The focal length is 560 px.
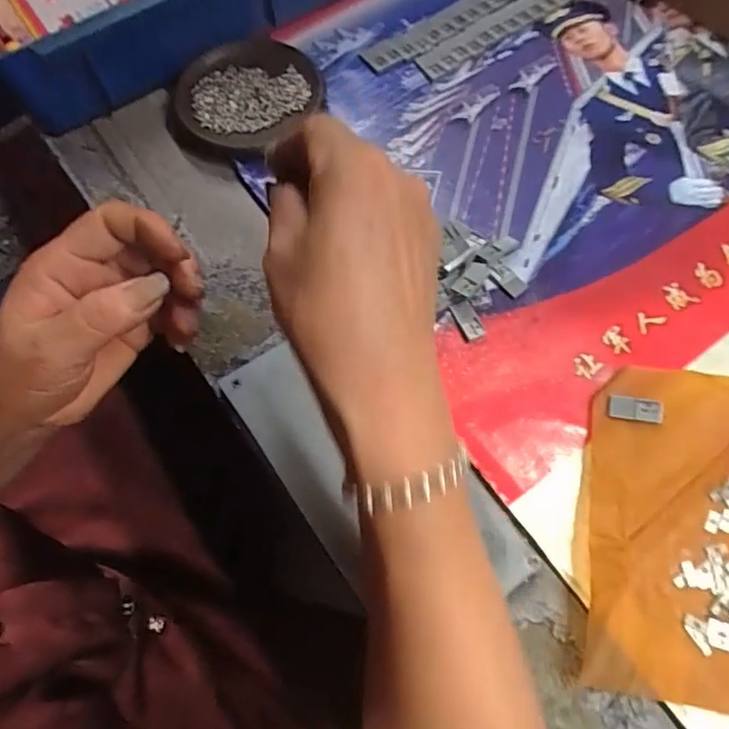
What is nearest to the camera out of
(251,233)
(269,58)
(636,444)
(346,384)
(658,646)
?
(346,384)

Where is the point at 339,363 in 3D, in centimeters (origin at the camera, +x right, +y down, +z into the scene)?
(-0.8, 0.0, 18.8)

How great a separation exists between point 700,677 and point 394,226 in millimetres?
275

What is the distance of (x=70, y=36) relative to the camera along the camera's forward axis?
379mm

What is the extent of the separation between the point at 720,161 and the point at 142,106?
1.456 ft

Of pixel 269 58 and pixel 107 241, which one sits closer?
pixel 107 241

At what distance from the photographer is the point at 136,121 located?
1.495 feet

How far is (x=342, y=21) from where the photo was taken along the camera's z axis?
1.558ft

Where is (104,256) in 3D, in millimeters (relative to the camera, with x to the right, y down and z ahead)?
(-121, -51, 263)

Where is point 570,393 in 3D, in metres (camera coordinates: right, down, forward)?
(0.128, 0.018, 0.351)

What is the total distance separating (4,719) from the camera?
0.225 metres

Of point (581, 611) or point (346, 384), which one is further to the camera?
point (581, 611)

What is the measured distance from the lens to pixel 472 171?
417mm

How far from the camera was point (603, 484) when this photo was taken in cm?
31.9

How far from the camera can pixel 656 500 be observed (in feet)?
1.033

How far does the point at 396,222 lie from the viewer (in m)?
0.203

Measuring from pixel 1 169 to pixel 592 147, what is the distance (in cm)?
64.1

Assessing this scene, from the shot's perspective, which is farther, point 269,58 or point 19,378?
point 269,58

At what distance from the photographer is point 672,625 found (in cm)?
29.6

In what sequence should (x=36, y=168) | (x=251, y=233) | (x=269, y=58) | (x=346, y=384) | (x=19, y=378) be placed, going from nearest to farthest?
(x=346, y=384), (x=19, y=378), (x=251, y=233), (x=269, y=58), (x=36, y=168)

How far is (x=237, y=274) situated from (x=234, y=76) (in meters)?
0.178

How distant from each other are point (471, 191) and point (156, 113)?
10.23 inches

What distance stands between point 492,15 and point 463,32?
0.098ft
